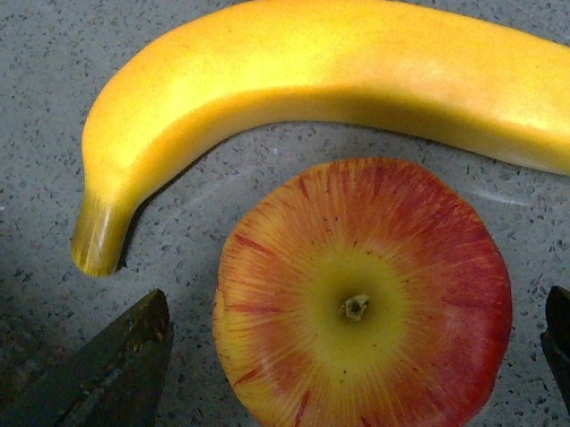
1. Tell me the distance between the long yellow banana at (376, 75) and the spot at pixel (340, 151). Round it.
4 centimetres.
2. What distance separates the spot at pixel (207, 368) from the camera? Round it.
15 centimetres.
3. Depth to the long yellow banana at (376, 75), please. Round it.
13 centimetres.
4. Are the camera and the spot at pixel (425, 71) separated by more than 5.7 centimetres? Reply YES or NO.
YES.
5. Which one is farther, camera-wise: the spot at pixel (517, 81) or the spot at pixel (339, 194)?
The spot at pixel (517, 81).
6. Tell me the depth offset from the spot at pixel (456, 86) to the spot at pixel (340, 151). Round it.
3 centimetres.
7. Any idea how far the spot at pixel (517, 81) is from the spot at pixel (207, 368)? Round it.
13 centimetres.
